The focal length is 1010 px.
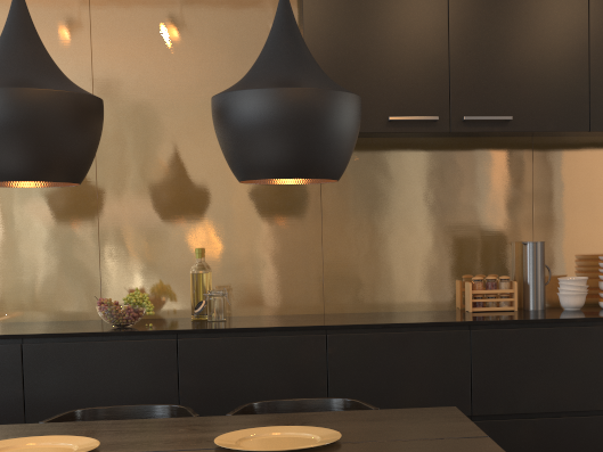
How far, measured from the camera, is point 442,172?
16.6 feet

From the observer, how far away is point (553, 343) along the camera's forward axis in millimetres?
4335

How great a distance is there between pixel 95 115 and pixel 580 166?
3022mm

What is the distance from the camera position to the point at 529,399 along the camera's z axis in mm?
4329

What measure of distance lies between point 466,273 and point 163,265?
150 cm

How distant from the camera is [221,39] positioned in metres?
5.03

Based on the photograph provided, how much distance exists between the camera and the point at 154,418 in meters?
3.66

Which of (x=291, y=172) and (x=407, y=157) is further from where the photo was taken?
(x=407, y=157)

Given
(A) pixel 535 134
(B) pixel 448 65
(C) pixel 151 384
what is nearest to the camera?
(C) pixel 151 384

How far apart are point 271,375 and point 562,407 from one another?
1290 millimetres

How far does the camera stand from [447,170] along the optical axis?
16.6 feet

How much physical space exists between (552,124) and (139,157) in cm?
197

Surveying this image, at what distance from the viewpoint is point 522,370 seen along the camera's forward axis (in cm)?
433

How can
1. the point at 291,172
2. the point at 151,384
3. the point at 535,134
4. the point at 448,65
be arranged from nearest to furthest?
the point at 291,172 < the point at 151,384 < the point at 448,65 < the point at 535,134

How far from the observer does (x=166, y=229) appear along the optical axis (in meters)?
5.01

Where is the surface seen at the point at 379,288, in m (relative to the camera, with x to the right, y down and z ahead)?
(0.39, 0.31, 5.03)

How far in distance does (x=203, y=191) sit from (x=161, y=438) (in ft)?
7.23

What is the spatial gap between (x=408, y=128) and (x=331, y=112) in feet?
6.39

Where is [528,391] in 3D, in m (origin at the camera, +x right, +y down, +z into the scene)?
(1.00, 0.73, 4.33)

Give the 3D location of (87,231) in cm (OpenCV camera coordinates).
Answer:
(-102, 3, 499)

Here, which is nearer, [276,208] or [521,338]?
[521,338]

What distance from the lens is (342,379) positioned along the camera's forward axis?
4.31 m

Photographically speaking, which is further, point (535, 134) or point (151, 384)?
point (535, 134)
